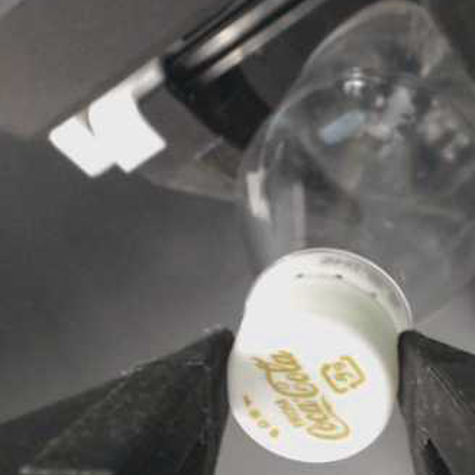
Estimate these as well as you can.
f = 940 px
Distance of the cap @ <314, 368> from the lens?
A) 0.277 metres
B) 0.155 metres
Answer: B
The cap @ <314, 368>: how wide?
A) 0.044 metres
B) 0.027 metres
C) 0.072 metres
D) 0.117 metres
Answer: B
